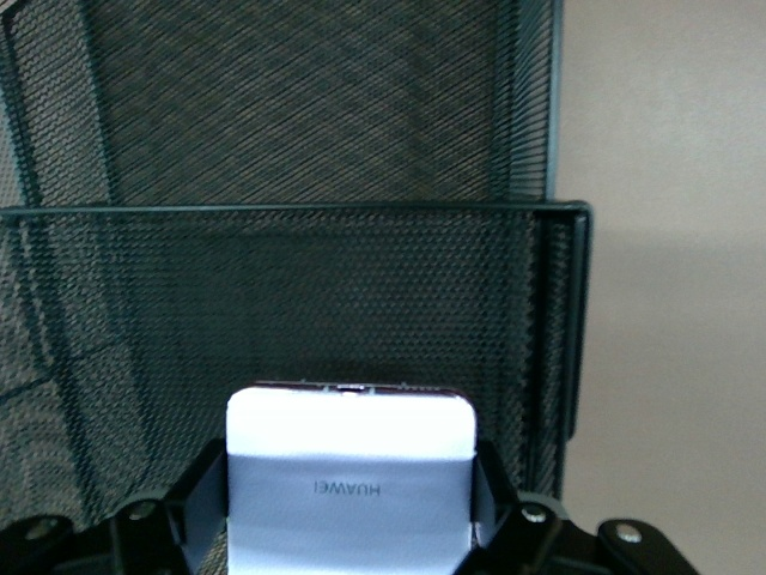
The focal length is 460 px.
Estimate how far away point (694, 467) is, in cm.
31.5
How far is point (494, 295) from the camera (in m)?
0.293
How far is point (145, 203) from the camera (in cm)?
29.4
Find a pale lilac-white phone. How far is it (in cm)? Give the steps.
Pixel: (350, 478)
Edges: (229, 479), (470, 479)
Size in the image = 470 - 229 = 241 px
Actual size ≈ 7.2 cm
Distance = focal length · actual size / size in the image = 460 · 7.2 / 241 = 13.7 cm
